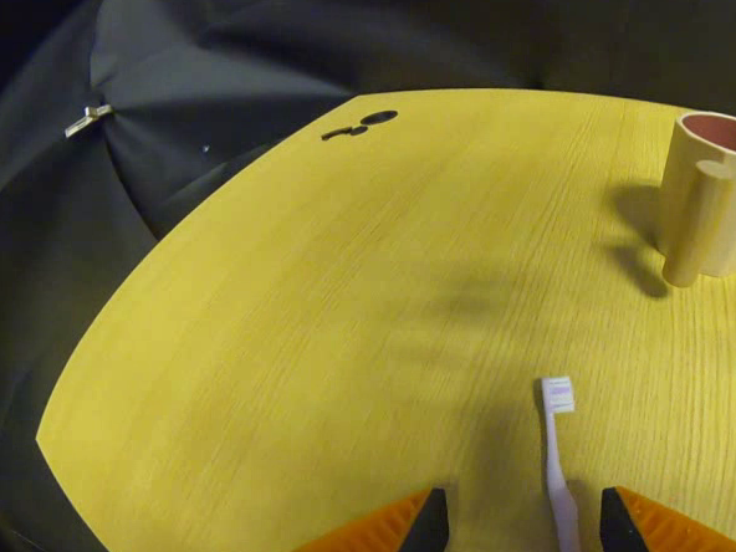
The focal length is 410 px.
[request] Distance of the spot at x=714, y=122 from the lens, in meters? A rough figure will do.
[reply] 0.17 m
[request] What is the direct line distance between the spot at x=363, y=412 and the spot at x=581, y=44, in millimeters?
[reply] 524 mm
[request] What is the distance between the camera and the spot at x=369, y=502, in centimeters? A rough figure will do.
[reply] 16 cm
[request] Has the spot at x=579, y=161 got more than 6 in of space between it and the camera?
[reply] Yes
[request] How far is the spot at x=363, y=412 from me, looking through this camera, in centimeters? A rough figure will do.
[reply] 20 cm
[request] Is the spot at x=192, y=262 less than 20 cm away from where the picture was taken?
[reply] No
